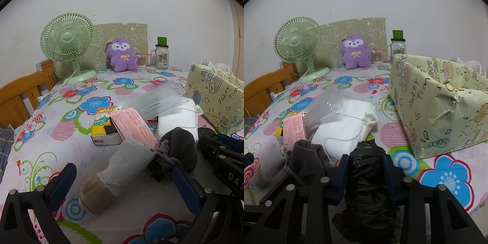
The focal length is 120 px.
Q1. What's the depth to the box at (x=447, y=105)?
A1. 2.7 inches.

Q2. the white padded pack at (x=344, y=128) vs the black plastic bag at (x=366, y=180), which is further away
A2. The white padded pack.

Q3. Tell me how far into the scene point (x=412, y=59) sits, measured from the camera.
A3. 7.1 inches.

Q4. How far does point (x=356, y=169) lie from the point of view of this shot?
A4. 4.1 inches.

Q5. Calculate the distance from the black plastic bag at (x=366, y=180) to point (x=331, y=62).
A5. 26.7 inches.

